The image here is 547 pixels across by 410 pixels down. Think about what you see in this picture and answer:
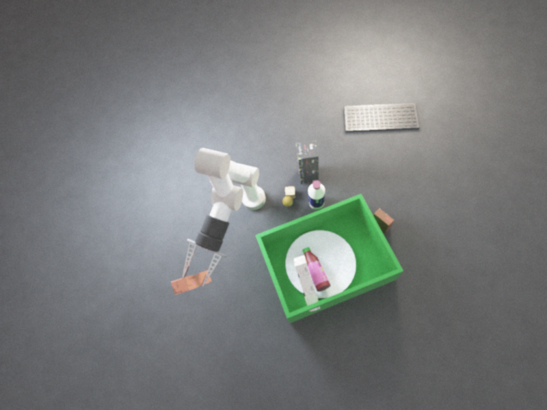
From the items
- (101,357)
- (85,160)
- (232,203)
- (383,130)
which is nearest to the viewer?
(232,203)

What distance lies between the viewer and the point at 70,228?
1517 mm

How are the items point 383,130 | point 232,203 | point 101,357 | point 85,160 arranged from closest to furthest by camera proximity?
point 232,203
point 101,357
point 383,130
point 85,160

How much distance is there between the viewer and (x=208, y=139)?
1.631m

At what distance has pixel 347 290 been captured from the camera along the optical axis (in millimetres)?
1171

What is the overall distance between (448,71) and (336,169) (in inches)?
27.82

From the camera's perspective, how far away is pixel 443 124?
1529 mm

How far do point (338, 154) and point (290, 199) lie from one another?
0.961 feet

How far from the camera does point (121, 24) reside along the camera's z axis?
2.021m

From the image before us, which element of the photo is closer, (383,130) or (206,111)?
(383,130)

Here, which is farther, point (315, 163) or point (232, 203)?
point (315, 163)

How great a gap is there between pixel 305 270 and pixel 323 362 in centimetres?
31.1

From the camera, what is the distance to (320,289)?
4.115 feet

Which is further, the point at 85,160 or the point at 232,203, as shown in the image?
the point at 85,160

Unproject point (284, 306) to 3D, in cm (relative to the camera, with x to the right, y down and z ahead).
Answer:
(3.6, 32.3, 117.2)

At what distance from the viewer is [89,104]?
1796 millimetres

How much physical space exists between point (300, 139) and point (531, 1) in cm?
132.7

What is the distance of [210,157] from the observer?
0.978 metres

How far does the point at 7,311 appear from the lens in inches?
54.96

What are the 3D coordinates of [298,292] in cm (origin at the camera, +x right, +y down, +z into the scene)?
(8.8, 30.8, 130.2)

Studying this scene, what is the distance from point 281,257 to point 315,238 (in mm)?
145

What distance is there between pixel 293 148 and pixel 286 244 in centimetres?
42.8

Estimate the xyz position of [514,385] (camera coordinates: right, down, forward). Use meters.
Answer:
(0.731, 0.547, 1.116)
